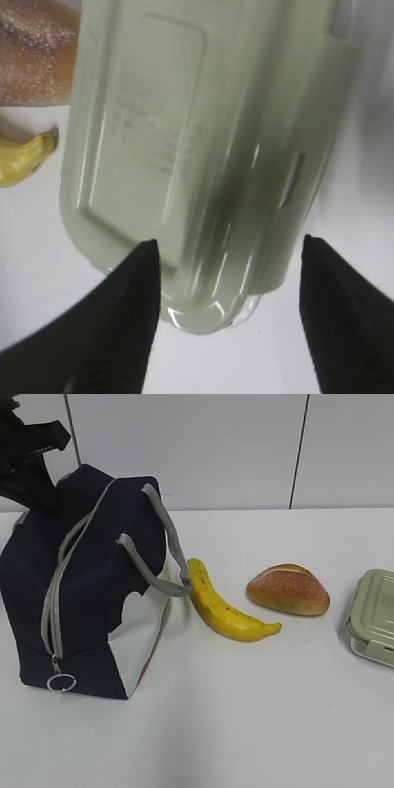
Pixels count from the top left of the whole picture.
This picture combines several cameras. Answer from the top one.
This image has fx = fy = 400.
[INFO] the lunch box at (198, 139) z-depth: 0.14 meters.
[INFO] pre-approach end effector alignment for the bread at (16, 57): Left 0.10 meters and up 0.05 meters.
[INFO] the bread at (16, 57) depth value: 0.20 meters.
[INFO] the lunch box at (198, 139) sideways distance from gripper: Left 0.01 meters.
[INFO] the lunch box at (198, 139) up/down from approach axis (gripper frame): Up 0.03 meters.
